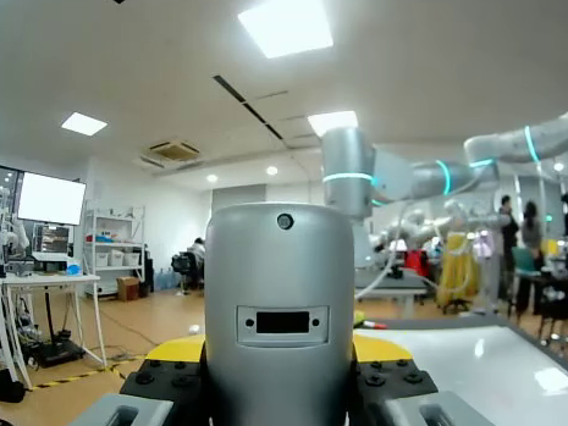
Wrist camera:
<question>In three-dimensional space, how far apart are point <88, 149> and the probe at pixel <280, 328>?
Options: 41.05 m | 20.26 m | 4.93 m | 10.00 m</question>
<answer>4.93 m</answer>
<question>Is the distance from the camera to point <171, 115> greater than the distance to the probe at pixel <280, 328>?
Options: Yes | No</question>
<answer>Yes</answer>
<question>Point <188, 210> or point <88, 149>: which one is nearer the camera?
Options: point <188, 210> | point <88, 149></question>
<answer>point <88, 149></answer>
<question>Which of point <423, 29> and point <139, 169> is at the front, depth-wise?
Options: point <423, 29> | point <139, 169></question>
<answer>point <423, 29></answer>
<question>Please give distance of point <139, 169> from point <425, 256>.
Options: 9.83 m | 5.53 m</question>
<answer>5.53 m</answer>
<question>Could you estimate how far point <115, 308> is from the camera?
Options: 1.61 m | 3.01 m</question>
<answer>3.01 m</answer>
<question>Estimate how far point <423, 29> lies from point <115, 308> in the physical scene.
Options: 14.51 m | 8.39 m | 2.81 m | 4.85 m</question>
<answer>4.85 m</answer>
